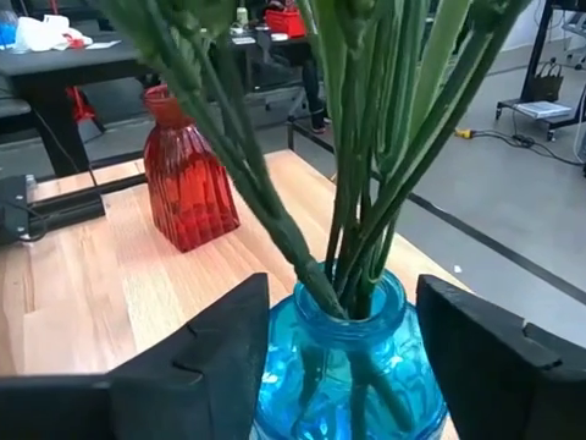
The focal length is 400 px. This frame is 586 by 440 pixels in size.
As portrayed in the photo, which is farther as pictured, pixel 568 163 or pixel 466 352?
pixel 568 163

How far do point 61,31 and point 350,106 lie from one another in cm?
124.5

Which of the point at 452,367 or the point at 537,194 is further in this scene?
the point at 537,194

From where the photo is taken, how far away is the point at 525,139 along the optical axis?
2.925 meters

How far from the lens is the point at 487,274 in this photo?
5.821ft

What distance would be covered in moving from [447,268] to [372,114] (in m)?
1.901

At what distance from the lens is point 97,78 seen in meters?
0.982

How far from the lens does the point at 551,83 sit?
10.553 feet

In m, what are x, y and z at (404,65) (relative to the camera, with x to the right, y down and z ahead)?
(0.020, -0.027, 0.069)

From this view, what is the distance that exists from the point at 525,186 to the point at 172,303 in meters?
2.652

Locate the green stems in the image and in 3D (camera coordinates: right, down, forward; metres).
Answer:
[365,160], at (0.015, -0.012, 0.080)

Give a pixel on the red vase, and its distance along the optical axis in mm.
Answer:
[188,183], 286 mm

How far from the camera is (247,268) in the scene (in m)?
0.280

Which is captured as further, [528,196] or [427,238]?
[528,196]

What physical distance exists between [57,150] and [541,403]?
1.158 meters

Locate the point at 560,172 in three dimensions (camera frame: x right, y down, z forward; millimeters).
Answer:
(1785, -313, 2528)

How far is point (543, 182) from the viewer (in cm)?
243.3

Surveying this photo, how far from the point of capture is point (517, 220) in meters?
2.107

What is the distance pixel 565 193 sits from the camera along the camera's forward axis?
2.309m

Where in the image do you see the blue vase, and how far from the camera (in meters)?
(353,356), 0.099 meters
